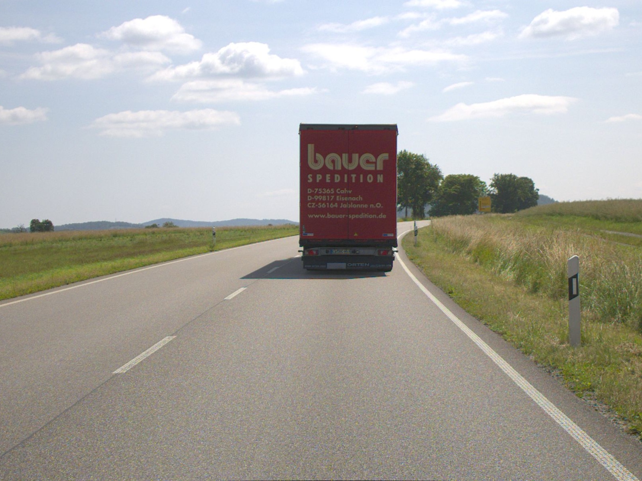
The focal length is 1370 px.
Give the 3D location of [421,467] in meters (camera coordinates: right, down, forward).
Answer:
(0.62, 1.38, 8.42)

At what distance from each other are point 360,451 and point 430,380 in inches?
156

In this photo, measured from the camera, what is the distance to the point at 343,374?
13323 mm

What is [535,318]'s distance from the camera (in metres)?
19.6

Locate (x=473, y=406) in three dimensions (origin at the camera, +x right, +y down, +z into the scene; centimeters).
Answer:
(125, 135, 1125)

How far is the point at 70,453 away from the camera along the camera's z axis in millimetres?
8966

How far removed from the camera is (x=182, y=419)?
10.3m

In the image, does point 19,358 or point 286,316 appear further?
point 286,316

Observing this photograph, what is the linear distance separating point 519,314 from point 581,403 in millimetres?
9665

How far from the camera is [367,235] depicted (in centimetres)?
3505

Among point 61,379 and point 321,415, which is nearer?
point 321,415

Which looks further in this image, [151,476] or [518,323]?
[518,323]

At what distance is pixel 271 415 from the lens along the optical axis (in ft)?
34.8

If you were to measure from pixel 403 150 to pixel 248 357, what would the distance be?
67.6ft

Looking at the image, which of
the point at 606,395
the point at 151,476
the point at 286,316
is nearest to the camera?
the point at 151,476

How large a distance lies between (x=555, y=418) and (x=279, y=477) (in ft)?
10.5

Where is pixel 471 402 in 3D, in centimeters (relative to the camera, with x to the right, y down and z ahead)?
(124, 133, 1138)

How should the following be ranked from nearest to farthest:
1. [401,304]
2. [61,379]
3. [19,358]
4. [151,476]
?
1. [151,476]
2. [61,379]
3. [19,358]
4. [401,304]

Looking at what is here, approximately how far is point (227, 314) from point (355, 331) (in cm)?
318

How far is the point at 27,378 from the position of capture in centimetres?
1301

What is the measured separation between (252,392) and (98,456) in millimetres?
3283

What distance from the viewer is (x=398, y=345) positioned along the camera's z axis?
16.3 meters

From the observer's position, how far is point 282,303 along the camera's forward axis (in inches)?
943
